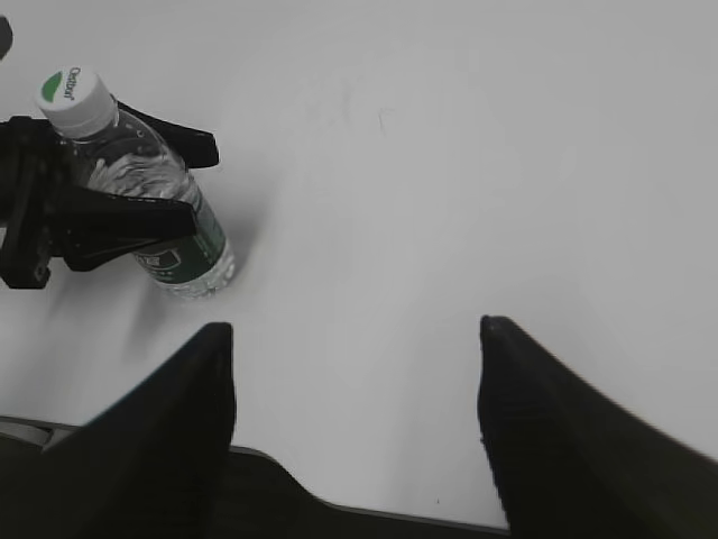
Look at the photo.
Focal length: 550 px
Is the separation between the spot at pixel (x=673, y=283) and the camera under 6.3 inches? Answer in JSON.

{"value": false}

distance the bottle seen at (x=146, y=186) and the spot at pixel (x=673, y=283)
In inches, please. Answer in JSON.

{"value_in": 13.4}

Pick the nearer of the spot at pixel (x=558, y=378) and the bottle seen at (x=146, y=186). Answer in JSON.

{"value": "spot at pixel (x=558, y=378)"}

